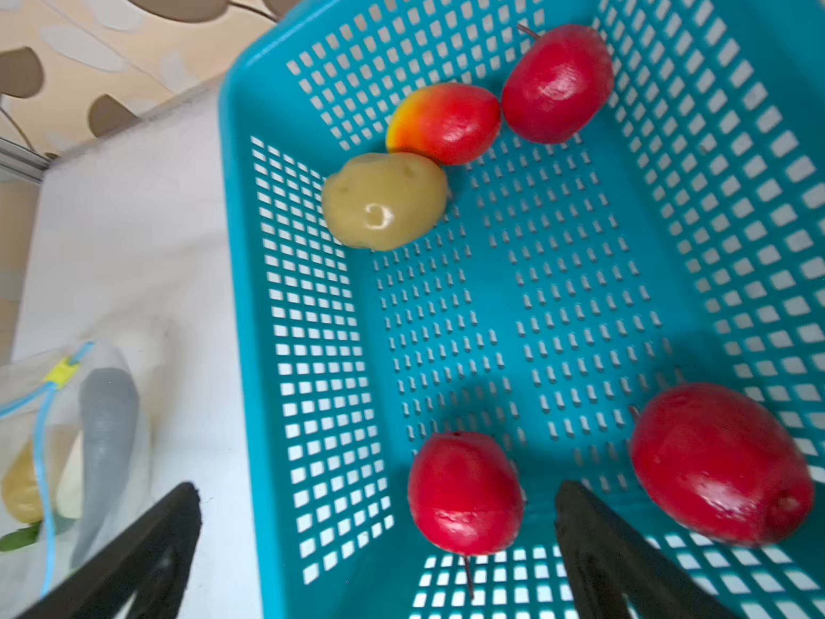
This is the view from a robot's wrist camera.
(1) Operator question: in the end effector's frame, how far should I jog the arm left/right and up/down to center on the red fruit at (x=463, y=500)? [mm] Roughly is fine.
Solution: right: 44 and down: 77
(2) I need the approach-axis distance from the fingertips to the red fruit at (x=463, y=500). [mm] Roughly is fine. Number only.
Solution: 56
